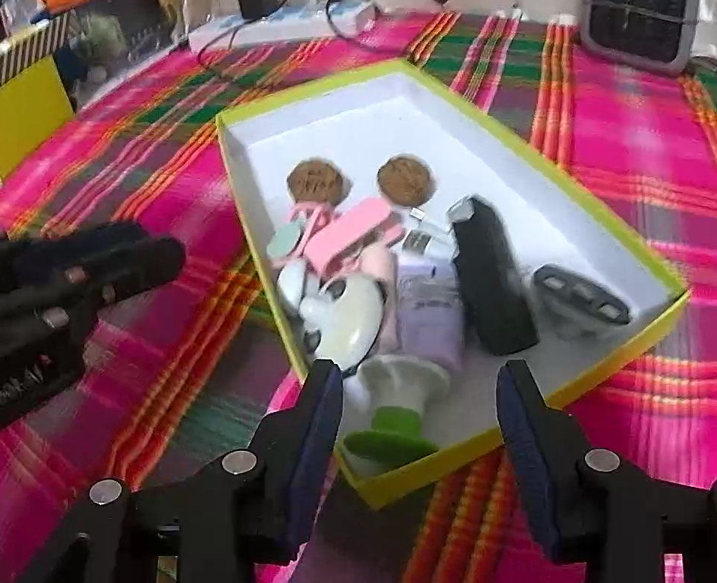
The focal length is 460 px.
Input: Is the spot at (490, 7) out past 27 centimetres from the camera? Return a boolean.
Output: True
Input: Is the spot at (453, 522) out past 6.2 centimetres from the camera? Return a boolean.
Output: True
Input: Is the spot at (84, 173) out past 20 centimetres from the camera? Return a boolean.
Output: True
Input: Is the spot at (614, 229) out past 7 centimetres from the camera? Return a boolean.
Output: True
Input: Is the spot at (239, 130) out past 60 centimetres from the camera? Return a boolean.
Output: False
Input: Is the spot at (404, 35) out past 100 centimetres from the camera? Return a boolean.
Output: False
